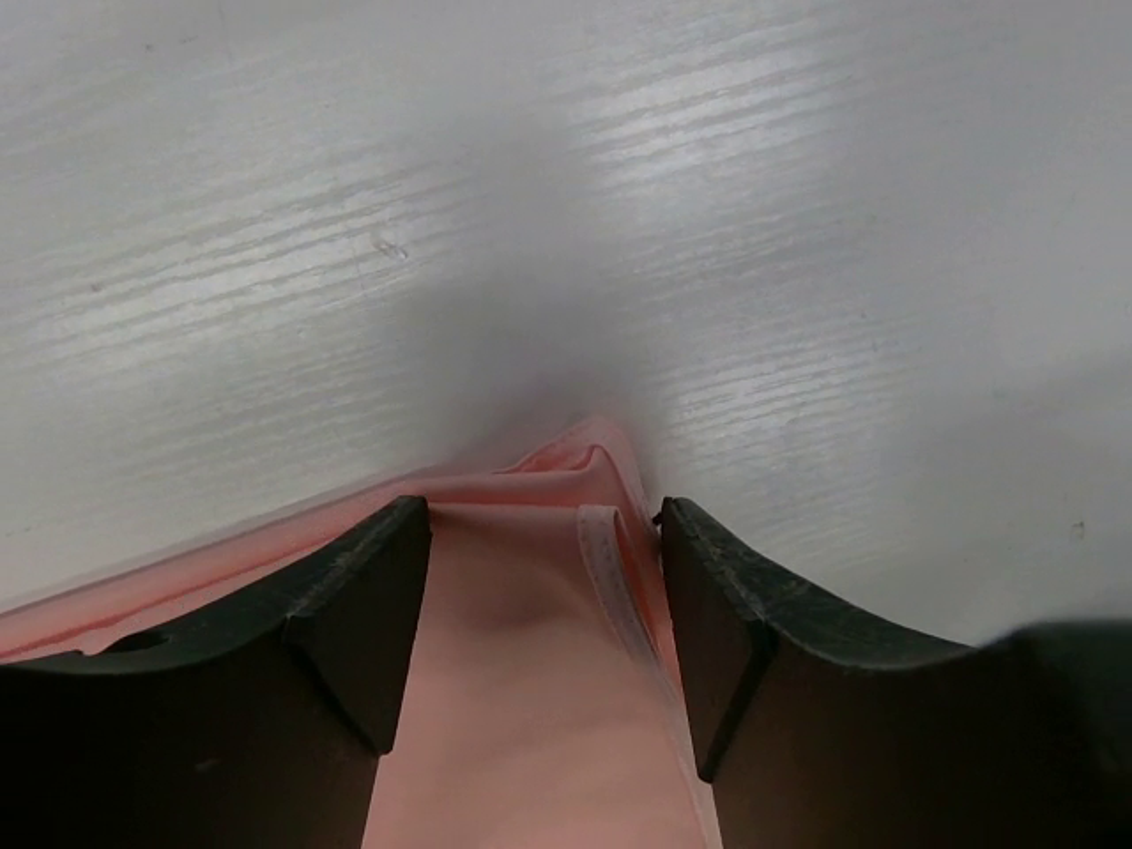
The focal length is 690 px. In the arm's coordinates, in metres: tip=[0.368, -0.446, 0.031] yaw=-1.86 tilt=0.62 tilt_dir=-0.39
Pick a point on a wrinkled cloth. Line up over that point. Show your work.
Wrinkled cloth: pixel (543, 729)
Where the gripper would land: (543, 509)
Offset right in the picture ≈ -0.001 m
Offset up in the picture ≈ -0.067 m
Picture right, in the arm's axes = (cos(yaw), sin(yaw)) = (cos(-1.86), sin(-1.86)) = (-0.285, -0.958)
Picture up, in the arm's axes = (-sin(yaw), cos(yaw)) = (0.958, -0.285)
Move = offset right · picture right + offset up · picture up = -0.001 · (-0.285, -0.958) + (-0.067) · (0.958, -0.285) = (-0.064, 0.020) m
New position = tip + move = (0.368, -0.446) + (-0.064, 0.020) = (0.304, -0.426) m
Distance to move = √((-0.064)² + 0.020²) = 0.067 m
Lined up before moving (within 0.02 m)? 0.067 ≥ 0.02, so no
